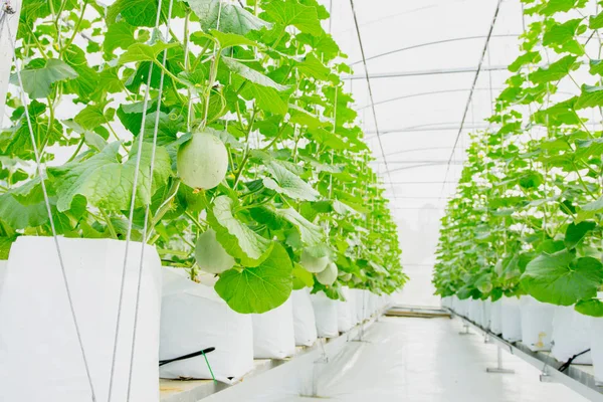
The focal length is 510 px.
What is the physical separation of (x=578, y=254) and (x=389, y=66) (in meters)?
5.52

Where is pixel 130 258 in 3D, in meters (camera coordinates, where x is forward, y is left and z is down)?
(0.74, 0.25, 0.08)

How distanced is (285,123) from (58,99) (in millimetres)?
570

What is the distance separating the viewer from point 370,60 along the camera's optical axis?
23.1ft

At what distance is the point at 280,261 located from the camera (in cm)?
106

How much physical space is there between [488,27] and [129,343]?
6427mm

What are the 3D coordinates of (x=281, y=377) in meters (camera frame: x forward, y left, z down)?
(3.38, 0.13, 1.17)

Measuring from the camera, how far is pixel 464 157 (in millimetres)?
10875

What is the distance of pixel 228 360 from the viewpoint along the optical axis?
1.17 meters

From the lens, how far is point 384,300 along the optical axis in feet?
31.7

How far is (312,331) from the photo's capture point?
2152 millimetres

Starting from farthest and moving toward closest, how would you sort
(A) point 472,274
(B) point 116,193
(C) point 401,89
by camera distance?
(C) point 401,89 > (A) point 472,274 > (B) point 116,193

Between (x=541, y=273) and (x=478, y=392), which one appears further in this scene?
(x=478, y=392)

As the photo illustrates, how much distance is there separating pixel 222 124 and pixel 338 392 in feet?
8.30

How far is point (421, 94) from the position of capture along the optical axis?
8594 millimetres

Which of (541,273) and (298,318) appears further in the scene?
(298,318)

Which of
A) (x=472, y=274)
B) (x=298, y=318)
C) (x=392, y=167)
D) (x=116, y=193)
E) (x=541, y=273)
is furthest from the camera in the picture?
(x=392, y=167)

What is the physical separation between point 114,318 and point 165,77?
0.49m

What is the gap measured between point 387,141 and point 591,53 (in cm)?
464

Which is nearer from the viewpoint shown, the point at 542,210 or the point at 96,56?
the point at 542,210

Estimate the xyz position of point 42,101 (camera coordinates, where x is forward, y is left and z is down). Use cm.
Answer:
(263, 133, -51)

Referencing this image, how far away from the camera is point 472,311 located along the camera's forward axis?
208 inches

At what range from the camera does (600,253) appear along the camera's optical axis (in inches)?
76.0
